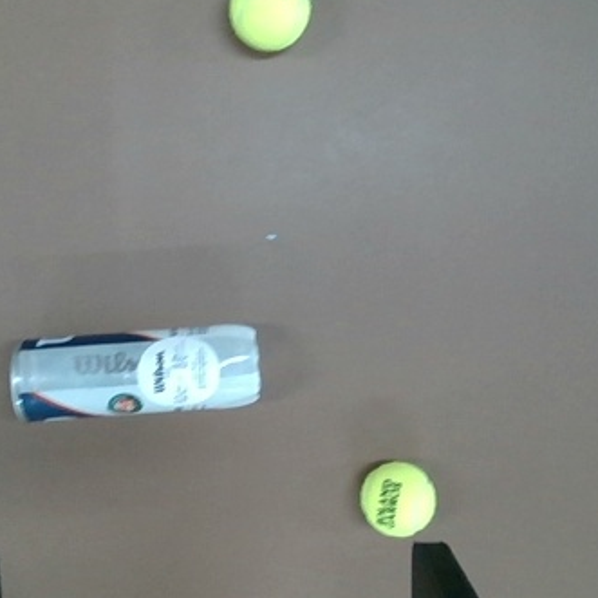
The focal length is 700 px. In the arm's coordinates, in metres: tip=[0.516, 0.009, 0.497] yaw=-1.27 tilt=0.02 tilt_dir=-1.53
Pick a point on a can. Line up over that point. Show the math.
Can: at (143, 371)
Where the gripper would land: (228, 300)
Gap right in the picture ~ -0.073 m
Gap up in the picture ~ -0.052 m
Picture right, in the arm's axes = (cos(yaw), sin(yaw)) = (cos(-1.27), sin(-1.27)) = (0.296, -0.955)
Picture up, in the arm's axes = (-sin(yaw), cos(yaw)) = (0.955, 0.296)
Move = gap right * picture right + gap up * picture up = -0.073 * (0.296, -0.955) + (-0.052) * (0.955, 0.296) = (-0.071, 0.054) m
New position = tip + move = (0.516, 0.009) + (-0.071, 0.054) = (0.445, 0.063) m
Distance to move = sqrt((-0.071)**2 + 0.054**2) = 0.089 m
Lined up before the move (within 0.02 m)? 0.089 >= 0.02, so no
